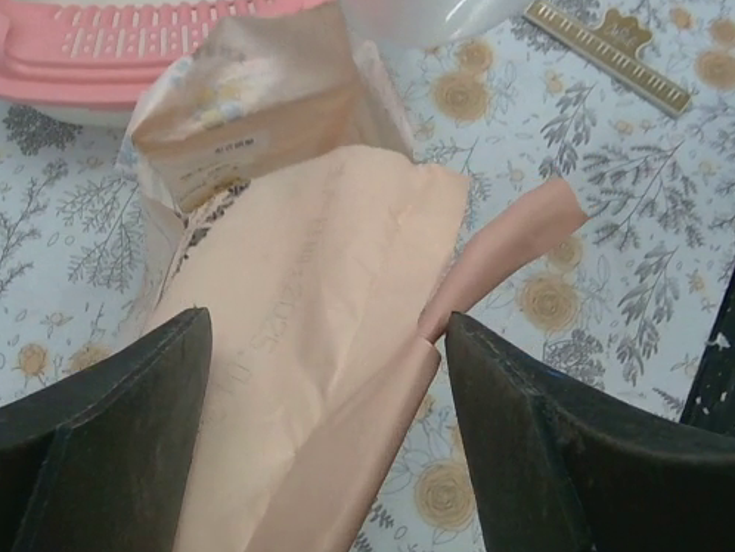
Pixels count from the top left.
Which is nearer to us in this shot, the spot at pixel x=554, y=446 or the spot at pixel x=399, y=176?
The spot at pixel x=554, y=446 is closer to the camera.
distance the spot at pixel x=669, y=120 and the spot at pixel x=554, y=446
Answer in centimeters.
I get 46.1 cm.
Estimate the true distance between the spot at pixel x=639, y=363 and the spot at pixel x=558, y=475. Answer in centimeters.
Estimated: 35.9 cm.
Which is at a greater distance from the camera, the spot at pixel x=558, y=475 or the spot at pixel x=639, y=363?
Looks like the spot at pixel x=639, y=363.
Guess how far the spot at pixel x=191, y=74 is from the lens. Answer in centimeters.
Roughly 19.0 cm from the viewpoint.
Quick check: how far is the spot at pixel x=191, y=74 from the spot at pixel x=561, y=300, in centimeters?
That's roughly 30.5 cm.
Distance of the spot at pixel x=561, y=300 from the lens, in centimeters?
Close to 41.0 cm.
